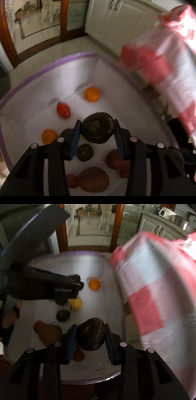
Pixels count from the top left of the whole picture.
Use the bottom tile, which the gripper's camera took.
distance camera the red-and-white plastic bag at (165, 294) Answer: ~3.4 in
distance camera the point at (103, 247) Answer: ~53.2 in
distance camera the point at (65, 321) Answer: ~10.1 in
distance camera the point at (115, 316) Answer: ~8.0 in
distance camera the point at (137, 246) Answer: ~4.6 in
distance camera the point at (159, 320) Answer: ~3.5 in
